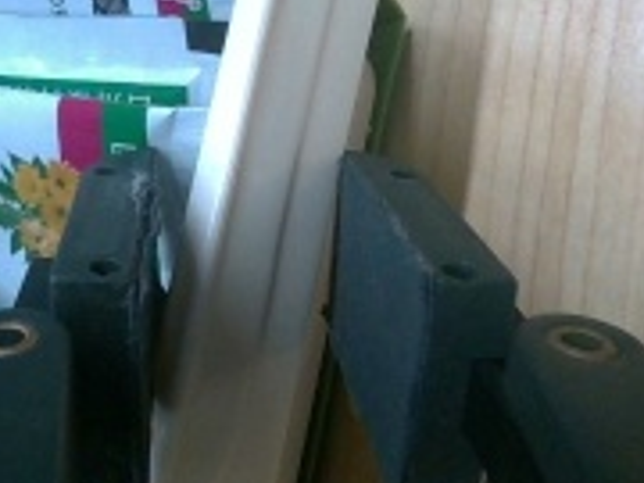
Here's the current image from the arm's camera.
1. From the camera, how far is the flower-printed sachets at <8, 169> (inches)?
4.9 inches
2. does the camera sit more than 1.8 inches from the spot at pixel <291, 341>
Yes
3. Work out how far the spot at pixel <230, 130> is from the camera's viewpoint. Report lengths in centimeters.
9.1 centimeters
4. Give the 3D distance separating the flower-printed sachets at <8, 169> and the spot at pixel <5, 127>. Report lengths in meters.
0.008 meters
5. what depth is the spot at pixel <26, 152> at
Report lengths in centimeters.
12.1 centimeters
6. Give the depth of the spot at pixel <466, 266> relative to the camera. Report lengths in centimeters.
7.8 centimeters
